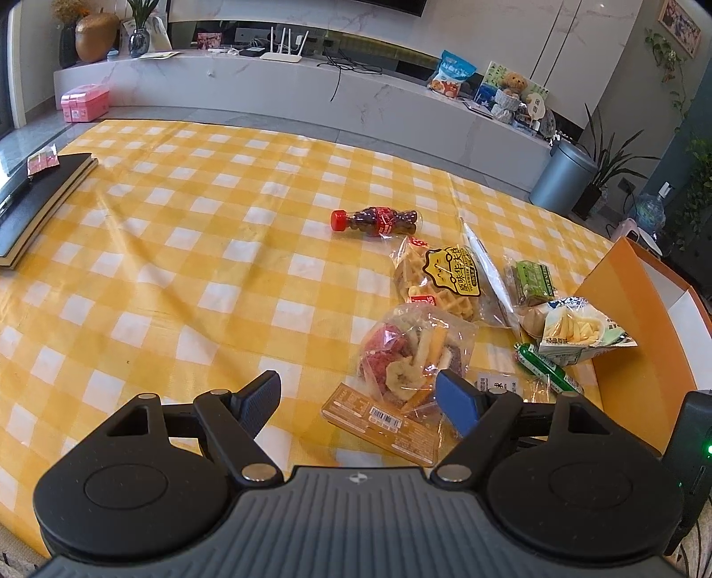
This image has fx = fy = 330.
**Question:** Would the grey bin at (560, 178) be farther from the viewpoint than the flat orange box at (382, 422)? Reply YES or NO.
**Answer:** YES

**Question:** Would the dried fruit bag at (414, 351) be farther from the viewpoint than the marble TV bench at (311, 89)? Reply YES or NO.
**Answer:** NO

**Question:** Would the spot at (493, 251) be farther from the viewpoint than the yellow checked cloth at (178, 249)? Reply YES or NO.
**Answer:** YES

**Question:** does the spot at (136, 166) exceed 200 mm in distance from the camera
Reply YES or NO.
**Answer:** YES

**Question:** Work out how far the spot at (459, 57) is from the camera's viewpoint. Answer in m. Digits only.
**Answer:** 1.358

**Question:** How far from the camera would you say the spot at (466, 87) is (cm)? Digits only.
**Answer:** 149.6

